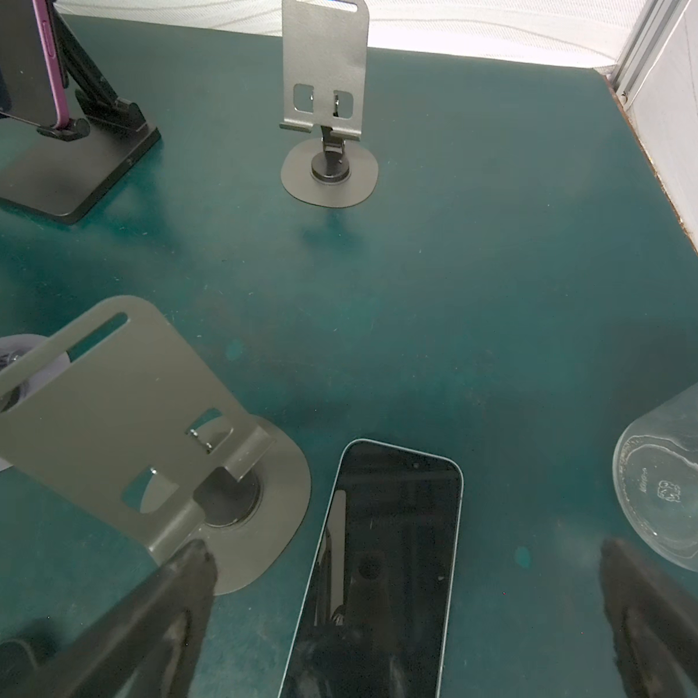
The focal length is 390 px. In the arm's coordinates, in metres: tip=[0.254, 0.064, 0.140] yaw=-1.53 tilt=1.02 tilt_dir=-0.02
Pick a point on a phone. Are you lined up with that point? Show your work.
Phone: pixel (371, 633)
Where the gripper would land if lowered straight down: (376, 580)
Offset right in the picture ≈ -0.003 m
Offset up in the picture ≈ -0.022 m
Picture right, in the arm's axes = (cos(yaw), sin(yaw)) = (cos(-1.53), sin(-1.53)) = (0.041, -0.999)
Picture up, in the arm's axes = (-sin(yaw), cos(yaw)) = (0.999, 0.041)
Move = offset right × picture right + offset up × picture up = -0.003 × (0.041, -0.999) + (-0.022) × (0.999, 0.041) = (-0.022, 0.002) m
Goal = tip + move = (0.254, 0.064) + (-0.022, 0.002) = (0.232, 0.066) m
Distance to move = √((-0.022)² + 0.002²) = 0.022 m
Lined up (within 0.02 m)? 0.022 ≥ 0.02, so no
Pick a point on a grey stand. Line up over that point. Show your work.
Grey stand: pixel (107, 427)
Where the gripper would land if lowered straight down: (376, 580)
Offset right in the picture ≈ -0.099 m
Offset up in the picture ≈ 0.040 m
Picture right, in the arm's axes = (cos(yaw), sin(yaw)) = (cos(-1.53), sin(-1.53)) = (0.041, -0.999)
Picture up, in the arm's axes = (-sin(yaw), cos(yaw)) = (0.999, 0.041)
Move = offset right × picture right + offset up × picture up = -0.099 × (0.041, -0.999) + 0.040 × (0.999, 0.041) = (0.036, 0.101) m
Goal = tip + move = (0.254, 0.064) + (0.036, 0.101) = (0.290, 0.165) m
Distance to move = √(0.036² + 0.101²) = 0.107 m
Lined up to begin with (within 0.02 m)? 0.107 ≥ 0.02, so no
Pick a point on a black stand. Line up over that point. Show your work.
Black stand: pixel (57, 180)
Where the gripper would land if lowered straight down: (376, 580)
Offset right in the picture ≈ -0.254 m
Offset up in the picture ≈ 0.249 m
Picture right, in the arm's axes = (cos(yaw), sin(yaw)) = (cos(-1.53), sin(-1.53)) = (0.041, -0.999)
Picture up, in the arm's axes = (-sin(yaw), cos(yaw)) = (0.999, 0.041)
Move = offset right × picture right + offset up × picture up = -0.254 × (0.041, -0.999) + 0.249 × (0.999, 0.041) = (0.238, 0.264) m
Goal = tip + move = (0.254, 0.064) + (0.238, 0.264) = (0.492, 0.328) m
Distance to move = √(0.238² + 0.264²) = 0.355 m
Lined up to begin with (within 0.02 m)? 0.355 ≥ 0.02, so no
